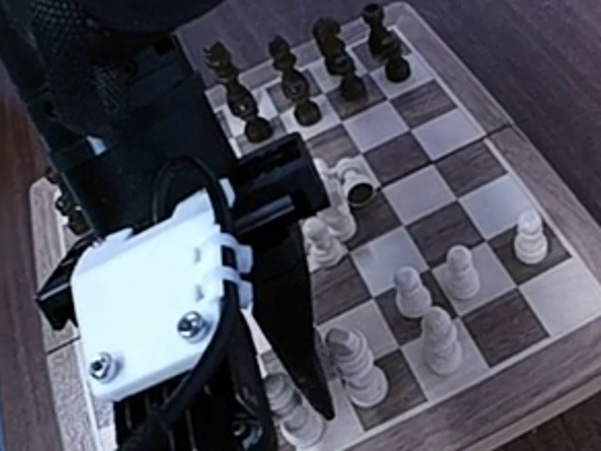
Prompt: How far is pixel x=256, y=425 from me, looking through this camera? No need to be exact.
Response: I'd say 0.16 metres.

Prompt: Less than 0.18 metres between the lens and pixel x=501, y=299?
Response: No

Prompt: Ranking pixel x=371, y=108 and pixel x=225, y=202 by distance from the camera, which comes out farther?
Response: Probably pixel x=371, y=108.

